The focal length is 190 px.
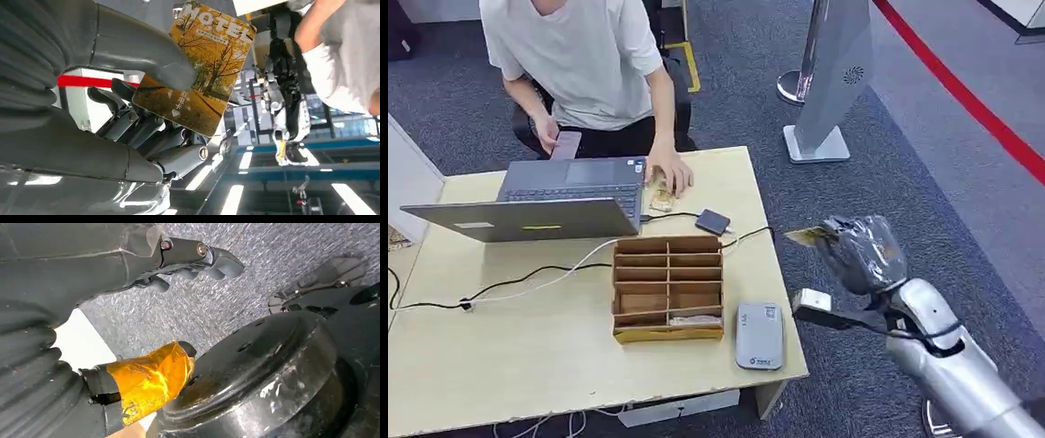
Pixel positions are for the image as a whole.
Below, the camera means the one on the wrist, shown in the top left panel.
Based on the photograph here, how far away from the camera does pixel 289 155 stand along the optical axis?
2.029 meters

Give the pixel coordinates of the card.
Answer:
(201, 68)
